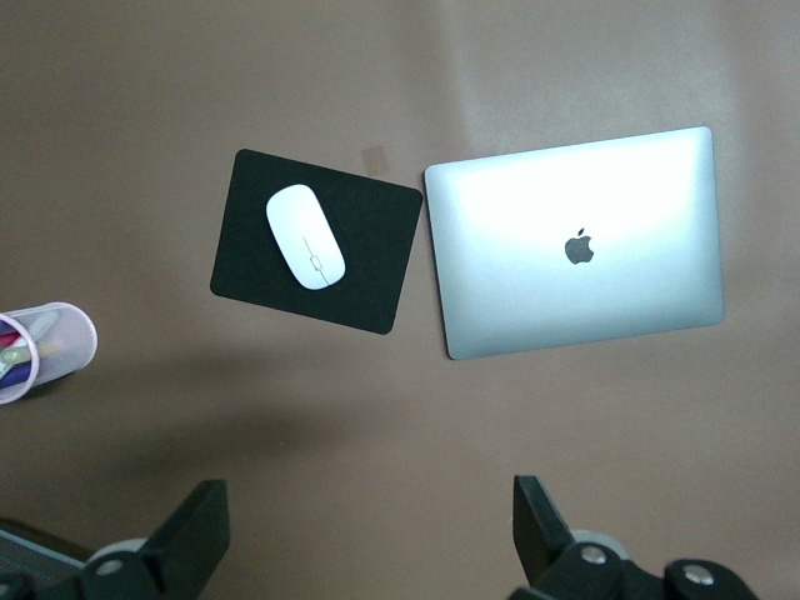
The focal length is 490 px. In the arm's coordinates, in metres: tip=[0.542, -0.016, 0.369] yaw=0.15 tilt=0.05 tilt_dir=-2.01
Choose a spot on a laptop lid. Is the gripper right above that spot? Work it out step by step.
Laptop lid: at (584, 243)
Going straight down, the gripper lands at: (405, 316)
Error right in the image ≈ 0.194 m
Error up in the image ≈ 0.076 m
Image right, in the arm's axes = (cos(yaw), sin(yaw)) = (cos(0.15), sin(0.15)) = (0.989, 0.149)
Image up, in the arm's axes = (-sin(yaw), cos(yaw)) = (-0.149, 0.989)
Move = error right × image right + error up × image up = 0.194 × (0.989, 0.149) + 0.076 × (-0.149, 0.989) = (0.181, 0.104) m
Goal = tip + move = (0.542, -0.016) + (0.181, 0.104) = (0.723, 0.088) m
Distance to move = √(0.181² + 0.104²) = 0.209 m
Lined up (within 0.02 m)? 0.209 ≥ 0.02, so no
